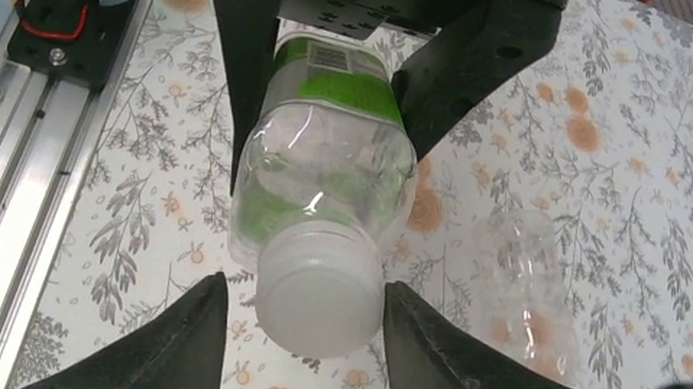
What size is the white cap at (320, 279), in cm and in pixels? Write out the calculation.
Real size ≈ 3.5 cm
Endpoints: (320, 221), (320, 357)
Apparent size = 357 − 221 = 136 px
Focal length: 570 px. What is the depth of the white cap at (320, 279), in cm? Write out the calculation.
Depth = focal length × real size / apparent size = 570 × 3.5 / 136 = 14.7 cm
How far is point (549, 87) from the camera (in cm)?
58.1
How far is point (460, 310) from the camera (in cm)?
45.4
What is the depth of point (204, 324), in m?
0.117
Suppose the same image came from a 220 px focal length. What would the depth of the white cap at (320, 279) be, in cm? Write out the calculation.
Depth = focal length × real size / apparent size = 220 × 3.5 / 136 = 5.7 cm
